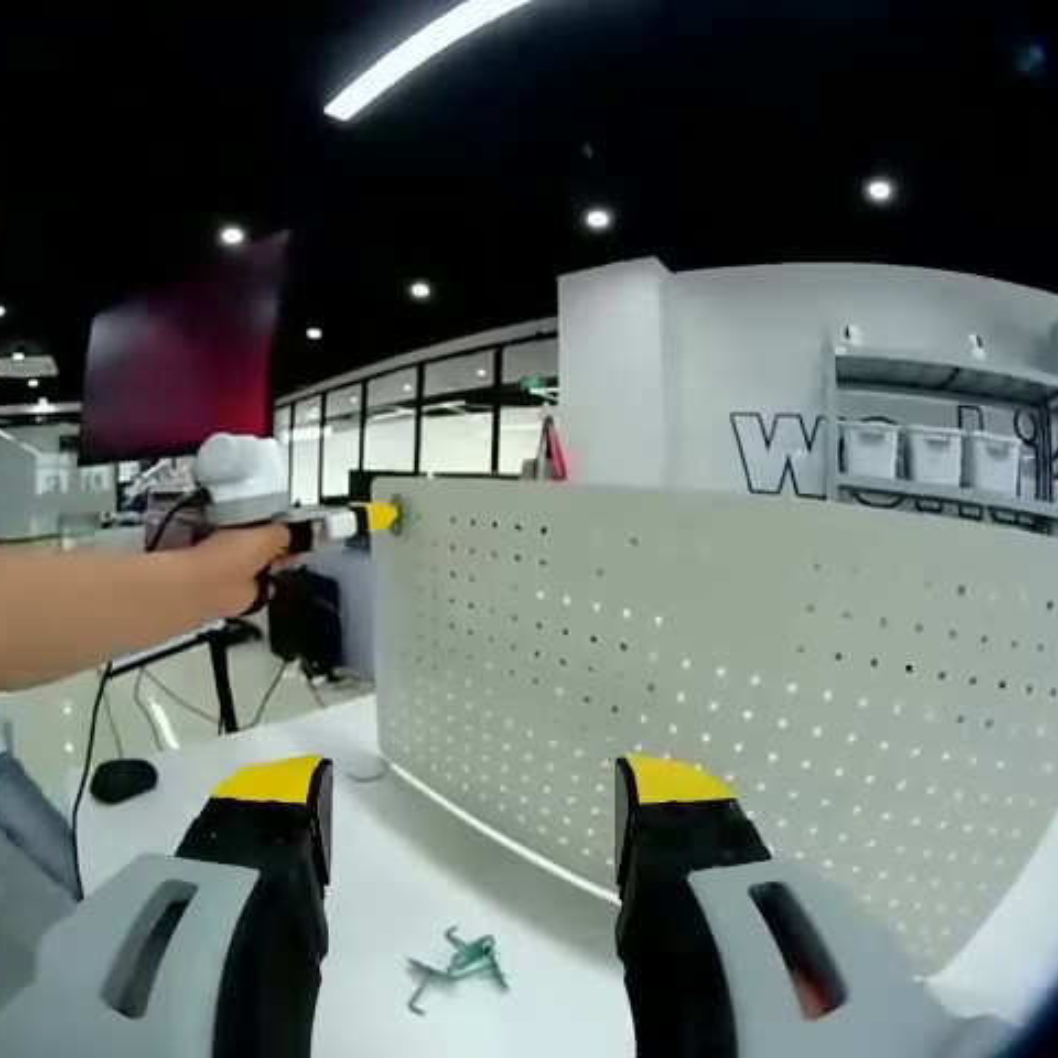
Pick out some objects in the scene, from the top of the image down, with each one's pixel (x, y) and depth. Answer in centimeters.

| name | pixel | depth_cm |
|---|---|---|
| large monitor screen | [168, 369] | 63.9 |
| black computer mouse | [117, 781] | 38.7 |

